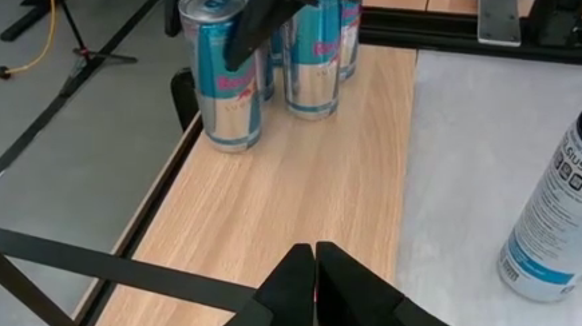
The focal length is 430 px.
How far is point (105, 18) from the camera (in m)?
2.493
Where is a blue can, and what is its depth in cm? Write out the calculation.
Location: (311, 32)
Edge pixels: (283, 56), (338, 54)
Apparent size = sqrt((338 - 283)**2 + (56 - 54)**2) = 55 px
Physical size ~ 4.8 cm
Distance = focal length * physical size / apparent size = 430 * 4.8 / 55 = 37.5 cm
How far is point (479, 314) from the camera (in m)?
0.330
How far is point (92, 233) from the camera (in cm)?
146.9
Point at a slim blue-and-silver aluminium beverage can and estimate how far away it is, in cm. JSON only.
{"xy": [213, 6], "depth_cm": 31.3}
